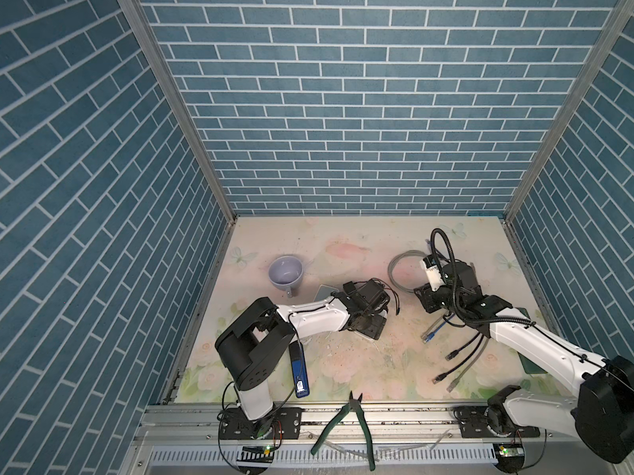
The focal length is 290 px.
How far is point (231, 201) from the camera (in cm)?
122.6
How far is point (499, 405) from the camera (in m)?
0.658
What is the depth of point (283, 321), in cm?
48.7
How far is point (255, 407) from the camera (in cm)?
60.5
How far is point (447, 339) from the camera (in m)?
0.904
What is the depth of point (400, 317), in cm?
94.2
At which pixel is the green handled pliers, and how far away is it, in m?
(353, 403), 0.780 m
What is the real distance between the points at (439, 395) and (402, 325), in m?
0.219
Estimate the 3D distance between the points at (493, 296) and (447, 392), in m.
0.348
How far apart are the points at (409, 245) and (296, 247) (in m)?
0.442
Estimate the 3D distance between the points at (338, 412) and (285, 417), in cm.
13.7
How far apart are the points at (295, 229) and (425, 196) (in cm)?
55.8
